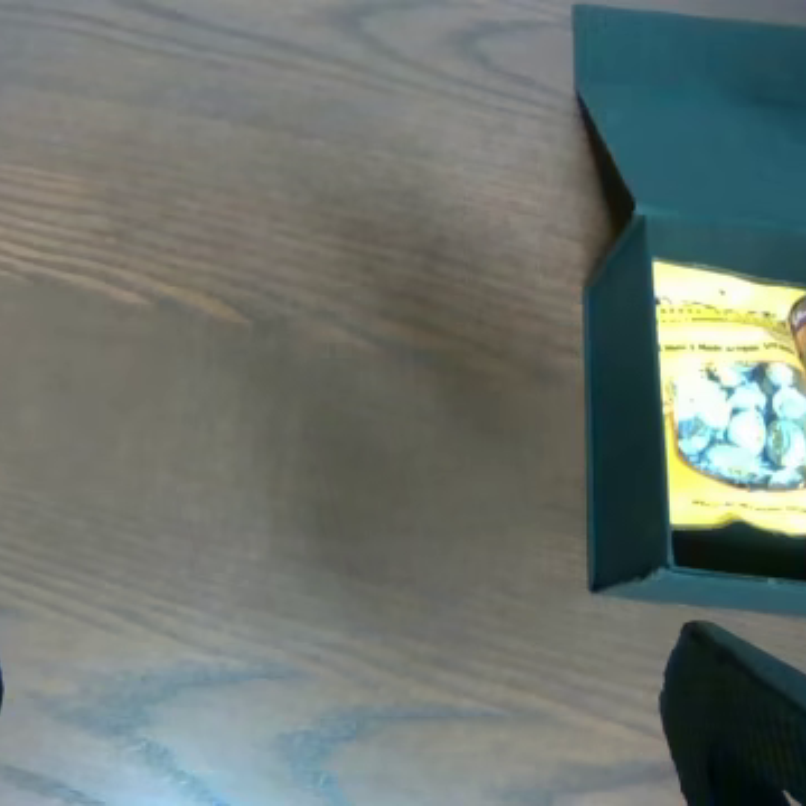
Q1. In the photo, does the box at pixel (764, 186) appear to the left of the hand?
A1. no

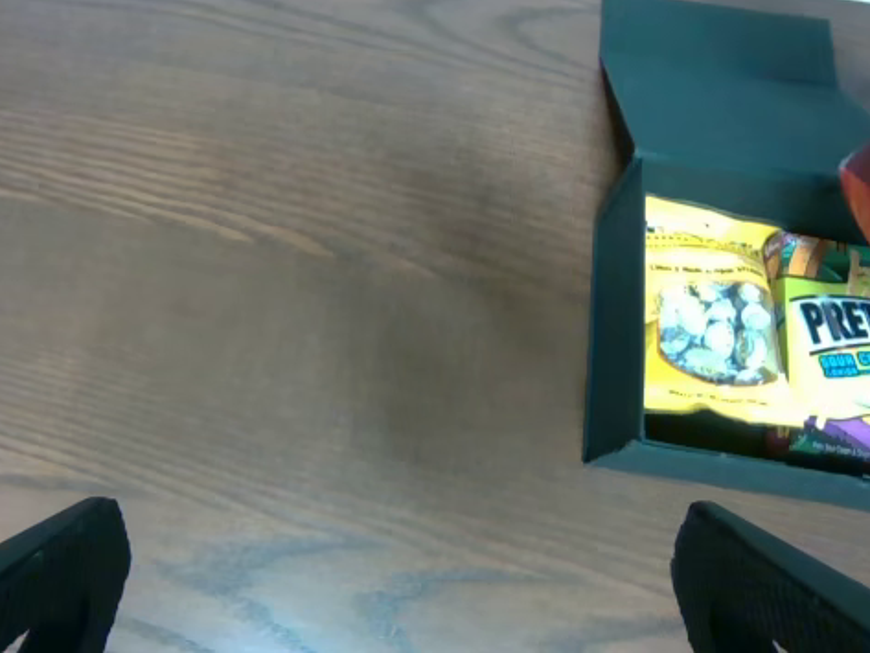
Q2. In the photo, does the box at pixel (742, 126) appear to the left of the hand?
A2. no

